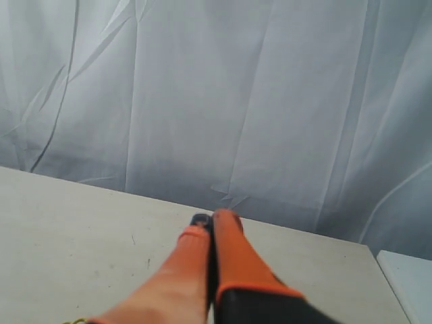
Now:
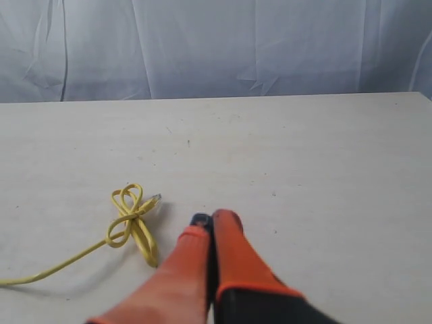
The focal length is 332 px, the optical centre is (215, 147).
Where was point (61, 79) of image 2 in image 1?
[41, 146]
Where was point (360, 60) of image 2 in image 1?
[322, 202]
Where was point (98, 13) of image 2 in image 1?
[97, 102]
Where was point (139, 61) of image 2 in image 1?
[123, 150]
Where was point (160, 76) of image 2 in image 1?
[139, 168]
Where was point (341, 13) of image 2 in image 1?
[313, 161]
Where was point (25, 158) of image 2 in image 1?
out of view
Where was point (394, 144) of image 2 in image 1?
[335, 311]
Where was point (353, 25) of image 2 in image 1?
[321, 173]
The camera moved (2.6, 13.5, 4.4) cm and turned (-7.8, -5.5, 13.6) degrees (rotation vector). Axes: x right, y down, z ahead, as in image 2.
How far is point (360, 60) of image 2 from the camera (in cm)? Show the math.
In image 1: (322, 202)
Lens distortion: small
Without the rotation = (322, 202) rotated by (7.8, 5.5, -13.6) degrees = (362, 127)
Parallax in y = 127 - 60 = 67 px
Pixels from centre = 127 - 147 = -20 px
Depth = (focal length * move down - pixels from centre * move ahead) / parallax = (332 * 13.5 - (-20) * 4.4) / 67 = (4482 - (-88)) / 67 = 4570 / 67 = 68.2 cm
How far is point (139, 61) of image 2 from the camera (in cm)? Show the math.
In image 1: (123, 150)
Lens distortion: small
Without the rotation = (123, 150) rotated by (7.8, 5.5, -13.6) degrees = (154, 123)
Parallax in y = 123 - 61 = 62 px
Pixels from centre = 123 - 147 = -24 px
Depth = (focal length * move down - pixels from centre * move ahead) / parallax = (332 * 13.5 - (-24) * 4.4) / 62 = (4482 - (-105.6)) / 62 = 4587.6 / 62 = 74.0 cm
